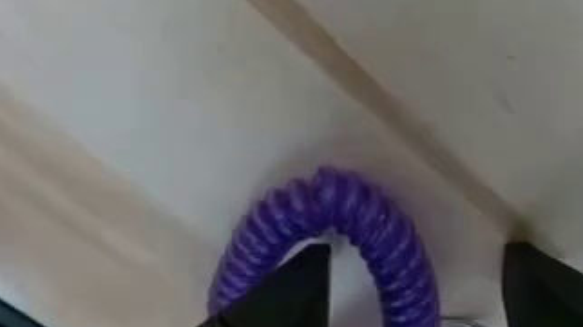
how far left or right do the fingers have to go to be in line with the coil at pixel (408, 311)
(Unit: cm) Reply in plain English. Relative to the jaws, the side-to-side position of the coil at pixel (408, 311) is 0.3 cm left.
